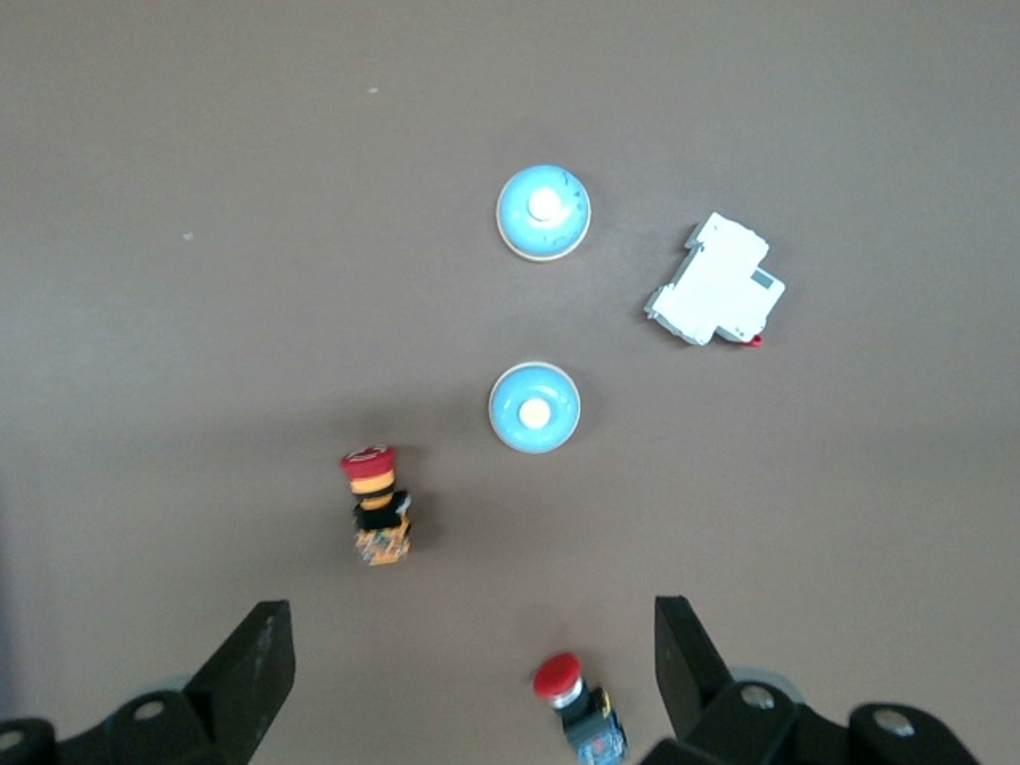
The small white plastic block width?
2.5 inches.
